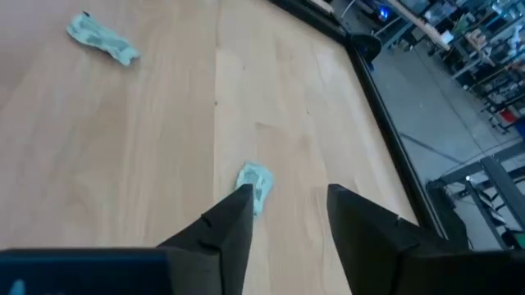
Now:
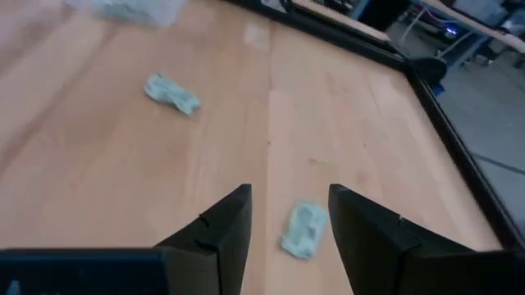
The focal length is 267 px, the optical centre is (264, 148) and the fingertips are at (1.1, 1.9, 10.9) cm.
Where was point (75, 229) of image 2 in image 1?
out of view
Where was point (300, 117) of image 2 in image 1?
[248, 80]
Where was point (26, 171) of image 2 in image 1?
out of view
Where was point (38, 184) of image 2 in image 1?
out of view
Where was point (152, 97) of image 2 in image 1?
[79, 41]
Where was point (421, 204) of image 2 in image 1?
[354, 169]
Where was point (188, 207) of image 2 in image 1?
[127, 166]
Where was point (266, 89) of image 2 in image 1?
[213, 48]
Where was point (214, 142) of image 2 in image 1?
[157, 99]
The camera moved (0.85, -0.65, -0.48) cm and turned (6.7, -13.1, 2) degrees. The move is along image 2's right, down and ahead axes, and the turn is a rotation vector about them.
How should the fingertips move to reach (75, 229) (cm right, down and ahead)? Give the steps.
Same point in image 1: out of view, so can't triangulate
Estimated depth ≈ 16.8 cm
Right of the camera = (x - centre x) * depth / focal length = (75 - 264) * 16.8 / 267 = -11.9 cm
Down from the camera = (y - centre y) * depth / focal length = (229 - 148) * 16.8 / 267 = 5.1 cm
Offset = (right, down, depth) - fingertips = (-11.9, 5.1, 16.8) - (1.1, 1.9, 10.9) = (-13.0, 3.2, 5.9) cm
Between the fingers? no
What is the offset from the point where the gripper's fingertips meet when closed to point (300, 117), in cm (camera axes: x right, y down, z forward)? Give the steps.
Same point in image 1: (248, 80)
Lens distortion: small
Corrected for the turn = (248, 80) rotated by (-6.7, 13.1, -2) degrees = (307, 111)
Shift in x = 307 - 300 = 7 px, too small to triangulate
Estimated depth ≈ 32.7 cm
Right of the camera = (x - centre x) * depth / focal length = (300 - 264) * 32.7 / 267 = 4.4 cm
Down from the camera = (y - centre y) * depth / focal length = (117 - 148) * 32.7 / 267 = -3.8 cm
Offset = (right, down, depth) - fingertips = (4.4, -3.8, 32.7) - (1.1, 1.9, 10.9) = (3.3, -5.7, 21.8) cm
Between the fingers? no
